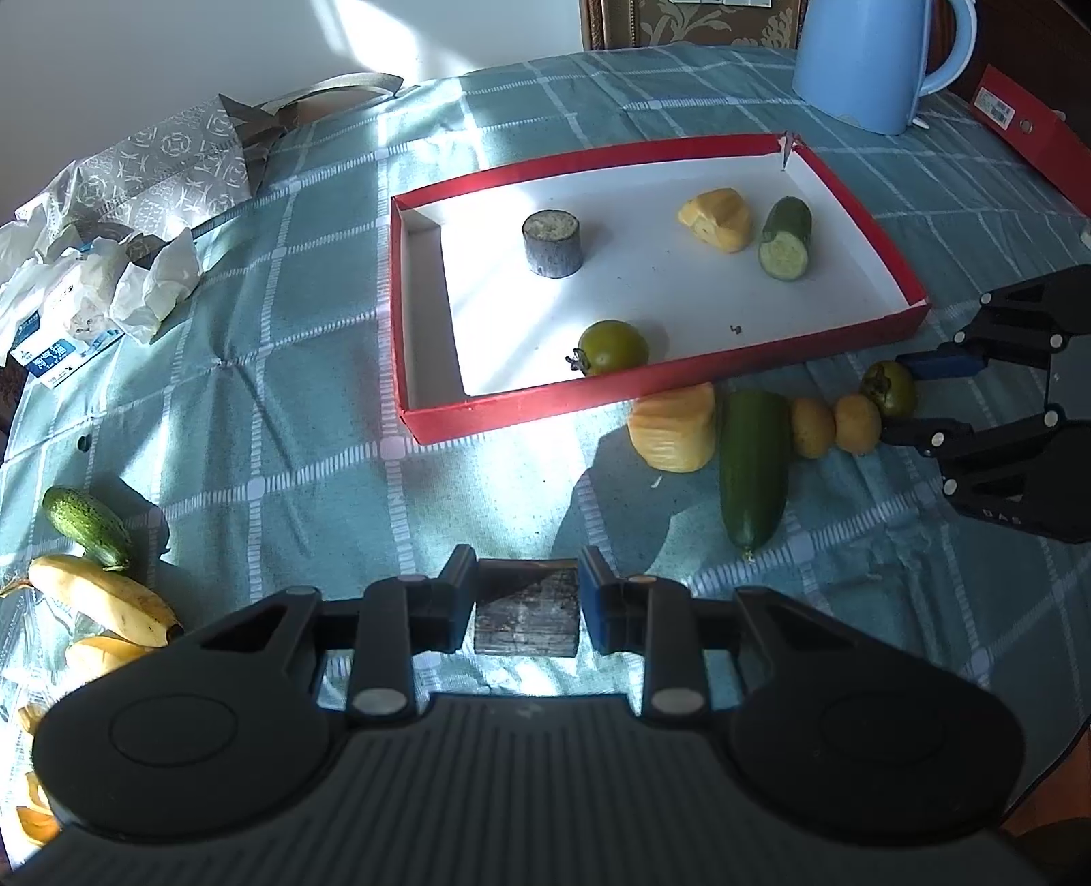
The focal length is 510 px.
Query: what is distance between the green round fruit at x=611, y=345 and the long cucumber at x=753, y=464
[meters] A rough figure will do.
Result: 0.09 meters
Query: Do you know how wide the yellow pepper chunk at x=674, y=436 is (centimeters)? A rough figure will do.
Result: 4 centimeters
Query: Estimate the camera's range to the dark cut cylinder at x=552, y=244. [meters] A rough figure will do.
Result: 0.27 meters
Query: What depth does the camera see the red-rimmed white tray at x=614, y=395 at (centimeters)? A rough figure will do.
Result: 24 centimeters
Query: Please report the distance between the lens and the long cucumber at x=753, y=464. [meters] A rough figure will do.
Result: 0.21 meters
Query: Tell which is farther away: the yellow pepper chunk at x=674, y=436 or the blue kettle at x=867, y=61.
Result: the blue kettle
